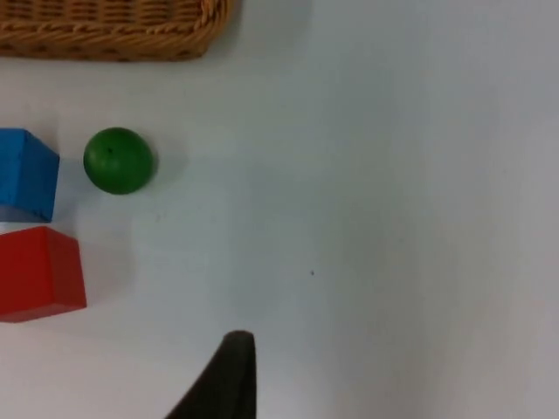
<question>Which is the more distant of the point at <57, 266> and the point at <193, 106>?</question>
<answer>point at <193, 106></answer>
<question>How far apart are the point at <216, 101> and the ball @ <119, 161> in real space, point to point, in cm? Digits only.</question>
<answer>9.0</answer>
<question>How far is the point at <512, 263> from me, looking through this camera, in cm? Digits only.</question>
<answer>35.6</answer>
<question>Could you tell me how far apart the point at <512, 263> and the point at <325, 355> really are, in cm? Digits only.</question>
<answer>13.8</answer>
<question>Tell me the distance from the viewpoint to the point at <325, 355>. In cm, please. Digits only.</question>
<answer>34.6</answer>
